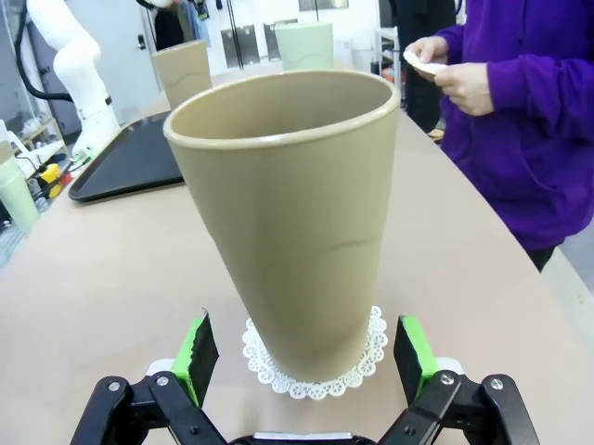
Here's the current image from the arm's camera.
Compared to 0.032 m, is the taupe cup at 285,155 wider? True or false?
True
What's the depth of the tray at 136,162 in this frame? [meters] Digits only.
0.496
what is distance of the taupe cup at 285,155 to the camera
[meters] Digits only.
0.085
